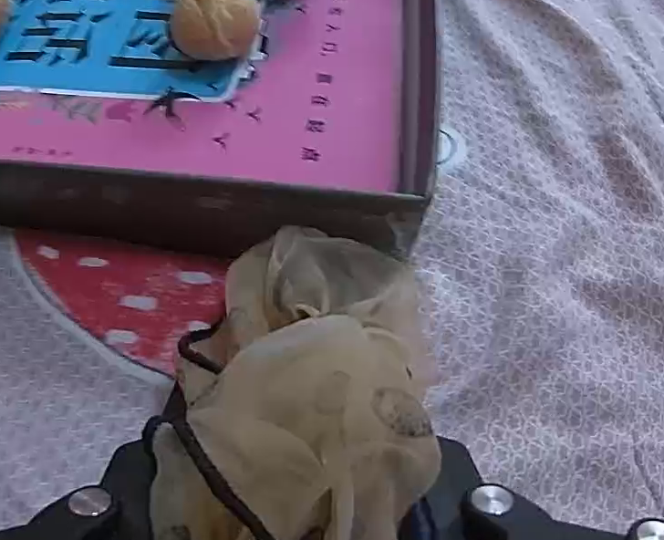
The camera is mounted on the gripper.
[request] Find the distance between the point at (x=111, y=422) and the camera.
[reply] 12.7 centimetres.
[request] Report the depth value at the point at (x=243, y=238).
[reply] 14.9 centimetres.
[request] Can you tell me which is farther away, the point at (x=69, y=88) or the point at (x=237, y=367)?
[reply] The point at (x=69, y=88).
[request] What depth would a depth sensor at the camera report for the point at (x=374, y=280)?
[reply] 13.5 centimetres.
[request] Distance between the point at (x=534, y=187) and the point at (x=374, y=280) please
[reply] 7.5 centimetres.
[request] Kindly provide the distance between the point at (x=237, y=367) and the point at (x=69, y=88).
[reply] 14.9 centimetres.
[request] how far away is the point at (x=401, y=413) from the point at (x=243, y=238)
[reply] 7.6 centimetres.
